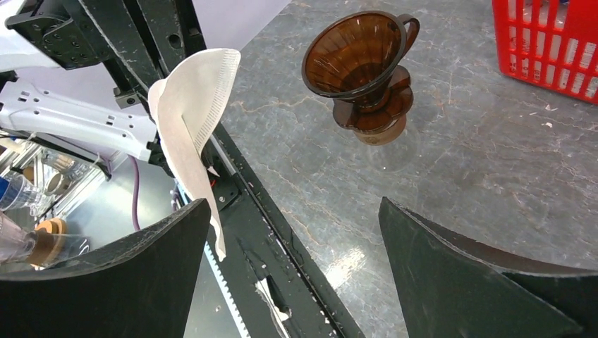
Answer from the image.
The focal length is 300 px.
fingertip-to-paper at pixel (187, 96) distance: 0.077 m
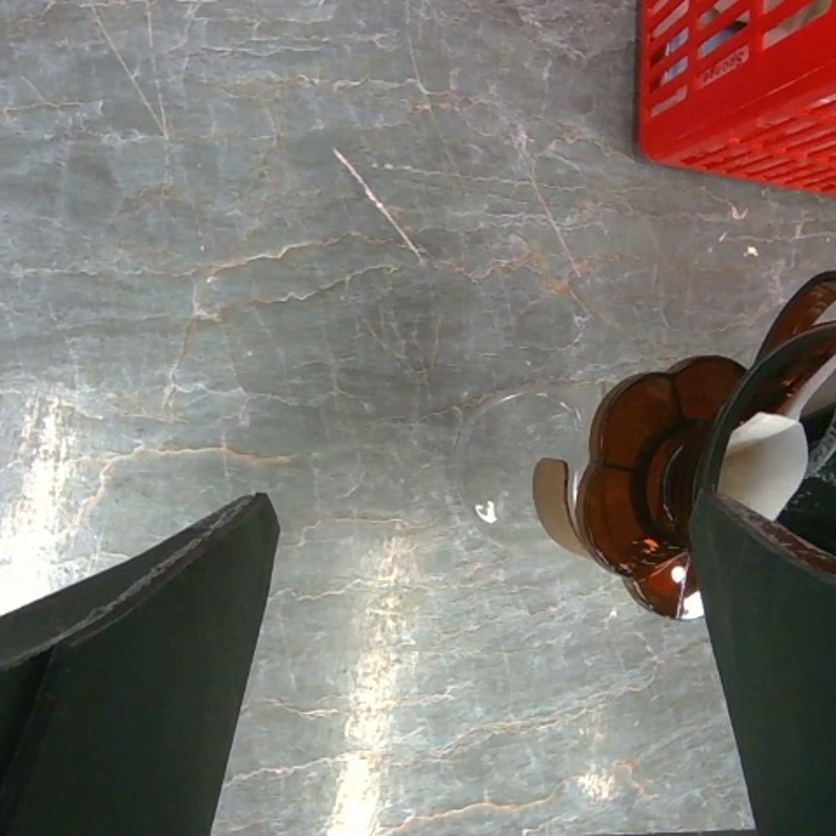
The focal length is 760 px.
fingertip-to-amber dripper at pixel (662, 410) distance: 0.135 m
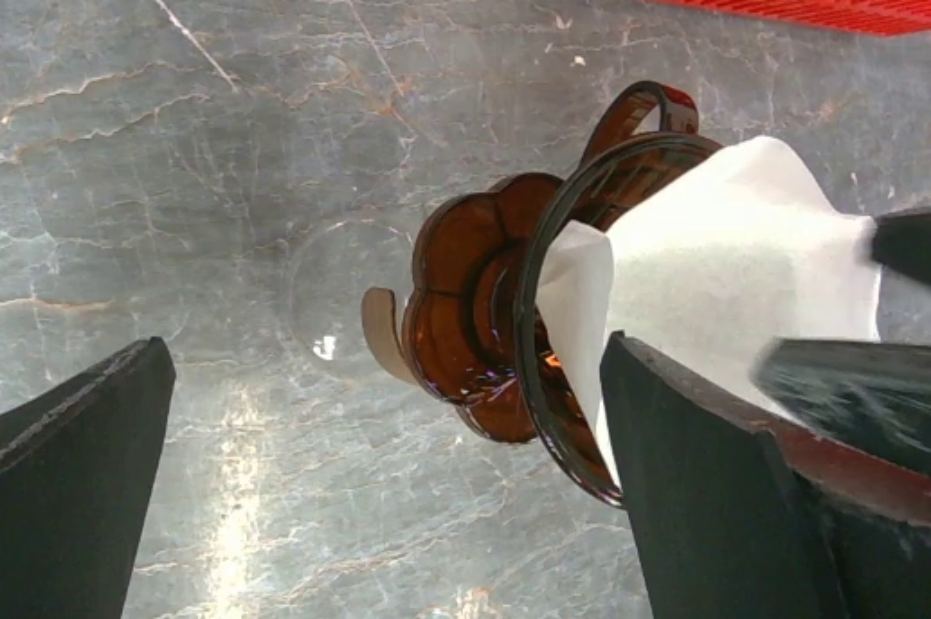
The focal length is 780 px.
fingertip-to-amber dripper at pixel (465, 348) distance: 0.112 m
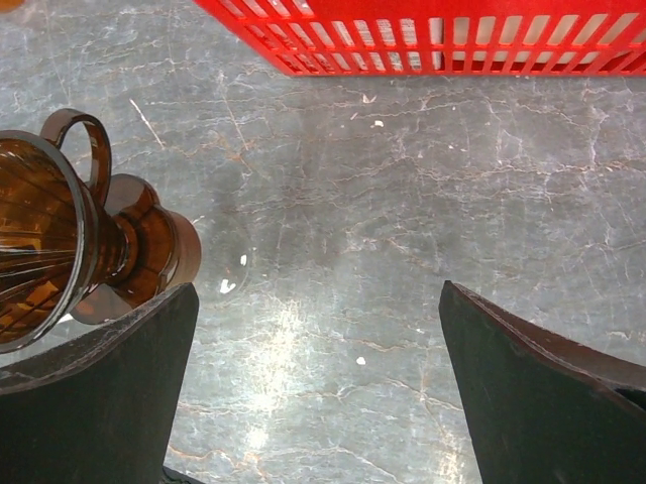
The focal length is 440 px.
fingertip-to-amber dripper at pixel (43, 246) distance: 0.196 m
